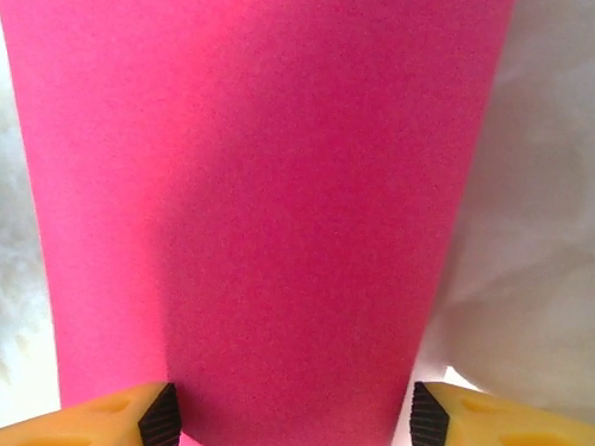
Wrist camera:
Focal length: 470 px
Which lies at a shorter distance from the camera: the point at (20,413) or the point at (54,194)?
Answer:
point at (54,194)
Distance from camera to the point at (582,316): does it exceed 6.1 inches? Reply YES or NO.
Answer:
NO.
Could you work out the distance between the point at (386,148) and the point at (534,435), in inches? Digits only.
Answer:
2.0
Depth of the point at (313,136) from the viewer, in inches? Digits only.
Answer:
3.0
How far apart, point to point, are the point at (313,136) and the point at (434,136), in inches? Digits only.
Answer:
0.8
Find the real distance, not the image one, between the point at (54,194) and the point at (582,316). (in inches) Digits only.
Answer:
4.2
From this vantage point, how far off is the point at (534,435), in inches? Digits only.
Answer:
2.7
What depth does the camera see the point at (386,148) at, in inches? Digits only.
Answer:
3.0
